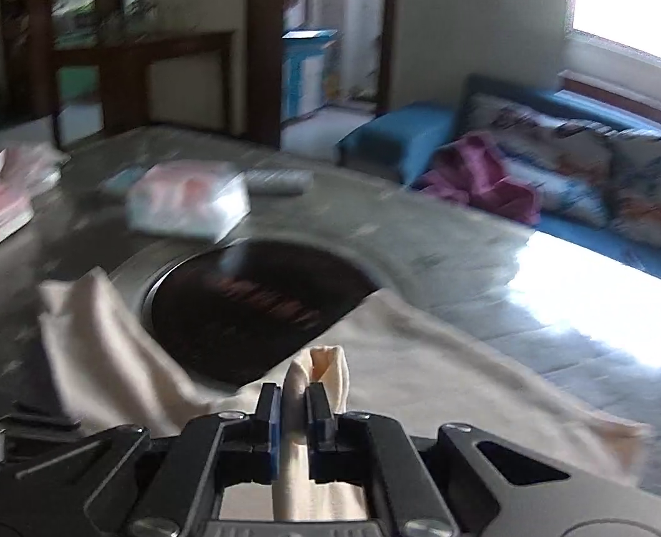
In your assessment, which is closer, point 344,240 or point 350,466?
point 350,466

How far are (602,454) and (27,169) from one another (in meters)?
0.776

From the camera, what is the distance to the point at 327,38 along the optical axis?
3.229 metres

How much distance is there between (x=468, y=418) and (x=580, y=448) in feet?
0.321

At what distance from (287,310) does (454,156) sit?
1.314m

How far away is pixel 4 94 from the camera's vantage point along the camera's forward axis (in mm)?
3465

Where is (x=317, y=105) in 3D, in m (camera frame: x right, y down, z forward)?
(-0.097, -1.368, 3.701)

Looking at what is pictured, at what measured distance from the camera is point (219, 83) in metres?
2.451

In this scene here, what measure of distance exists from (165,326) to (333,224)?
0.867 feet

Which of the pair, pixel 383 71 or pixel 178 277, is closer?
pixel 178 277

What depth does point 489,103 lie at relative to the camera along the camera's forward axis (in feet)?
5.718

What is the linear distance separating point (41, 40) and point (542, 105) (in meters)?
4.061

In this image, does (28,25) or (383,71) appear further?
(28,25)

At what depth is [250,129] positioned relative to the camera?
257.3 centimetres

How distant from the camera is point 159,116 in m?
2.696

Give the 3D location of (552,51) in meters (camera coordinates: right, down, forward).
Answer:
(0.980, -0.941, 1.684)

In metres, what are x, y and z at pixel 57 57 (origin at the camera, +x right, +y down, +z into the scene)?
(-1.419, -1.145, 1.950)

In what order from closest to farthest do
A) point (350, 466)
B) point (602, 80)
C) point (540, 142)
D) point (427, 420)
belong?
1. point (350, 466)
2. point (427, 420)
3. point (540, 142)
4. point (602, 80)

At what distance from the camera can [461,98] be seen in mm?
1852

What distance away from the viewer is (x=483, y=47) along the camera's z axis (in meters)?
1.808

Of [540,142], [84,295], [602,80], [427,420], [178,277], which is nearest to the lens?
[427,420]

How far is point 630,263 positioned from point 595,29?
1645mm

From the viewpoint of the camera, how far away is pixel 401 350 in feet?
1.277
